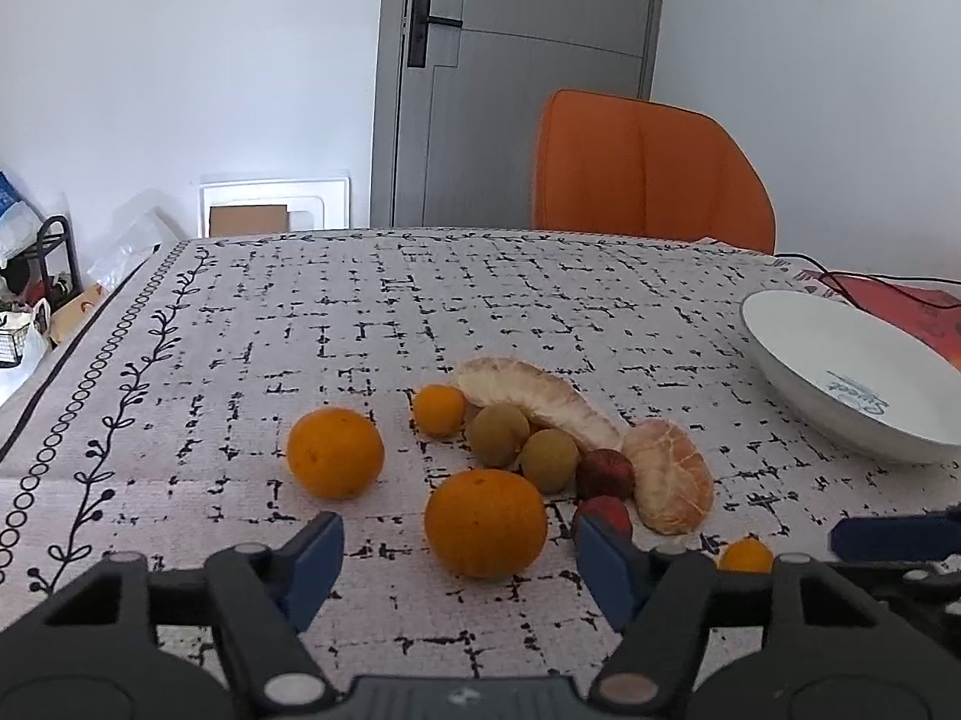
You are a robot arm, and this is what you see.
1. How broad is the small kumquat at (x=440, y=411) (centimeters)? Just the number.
2.5
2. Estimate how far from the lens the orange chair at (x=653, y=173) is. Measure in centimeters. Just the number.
85.4
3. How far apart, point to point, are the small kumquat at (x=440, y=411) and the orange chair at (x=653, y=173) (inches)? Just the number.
30.2
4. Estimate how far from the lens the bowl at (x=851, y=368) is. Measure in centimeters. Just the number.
36.4
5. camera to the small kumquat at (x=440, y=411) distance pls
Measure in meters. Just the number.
0.260
